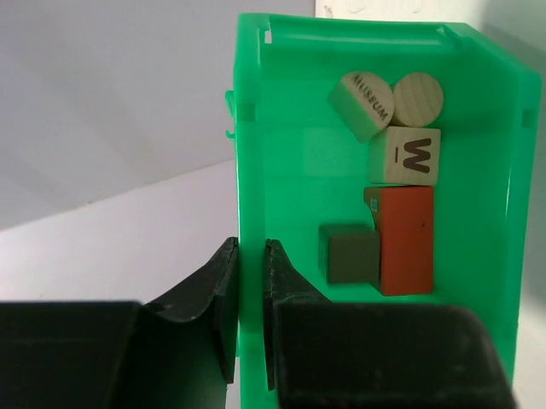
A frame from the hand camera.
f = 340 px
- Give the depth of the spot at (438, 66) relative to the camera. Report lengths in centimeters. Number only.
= 17.5
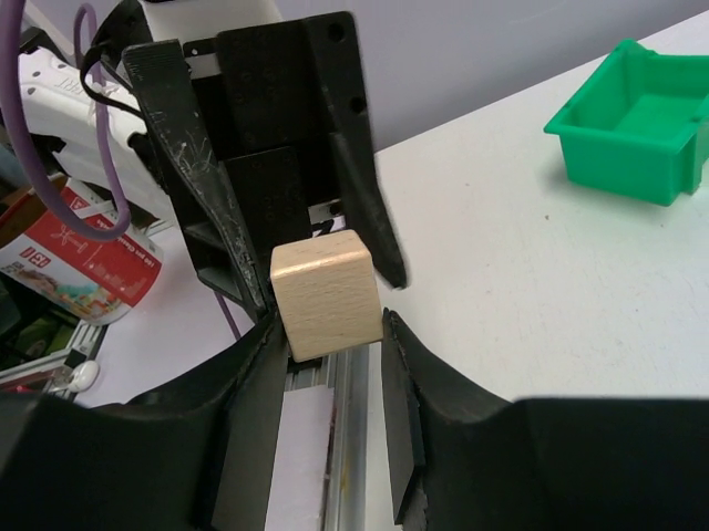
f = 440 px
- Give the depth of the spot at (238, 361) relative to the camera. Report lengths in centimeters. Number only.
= 9.6
